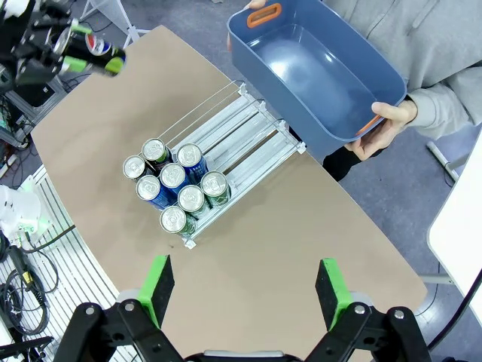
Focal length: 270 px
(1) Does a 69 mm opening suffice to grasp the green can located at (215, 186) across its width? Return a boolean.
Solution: true
